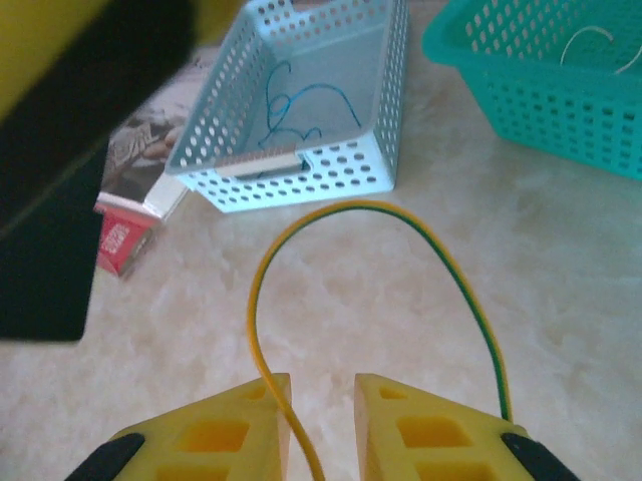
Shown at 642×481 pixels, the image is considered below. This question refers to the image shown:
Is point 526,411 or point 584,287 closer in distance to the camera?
point 526,411

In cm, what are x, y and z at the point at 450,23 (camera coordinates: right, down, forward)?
(9.0, -15.4, 27.1)

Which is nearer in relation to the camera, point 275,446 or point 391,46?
point 275,446

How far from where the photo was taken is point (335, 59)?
49.2cm

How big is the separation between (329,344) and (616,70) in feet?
1.036

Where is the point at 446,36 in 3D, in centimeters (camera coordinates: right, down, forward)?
(8.6, -14.3, 26.9)

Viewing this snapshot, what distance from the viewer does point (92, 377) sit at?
38.5 cm

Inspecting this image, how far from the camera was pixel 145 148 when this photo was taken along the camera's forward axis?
50.3 centimetres

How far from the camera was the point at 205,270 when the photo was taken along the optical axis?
0.398 meters

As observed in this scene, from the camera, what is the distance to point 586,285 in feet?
0.806

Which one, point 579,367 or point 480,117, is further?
point 480,117

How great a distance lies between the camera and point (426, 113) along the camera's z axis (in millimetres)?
382

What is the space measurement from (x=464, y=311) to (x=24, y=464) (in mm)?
416

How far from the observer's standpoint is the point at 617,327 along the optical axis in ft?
0.746

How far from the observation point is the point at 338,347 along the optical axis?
294 mm

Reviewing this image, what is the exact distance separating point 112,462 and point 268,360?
26.4 cm

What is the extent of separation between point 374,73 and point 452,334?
0.311 m
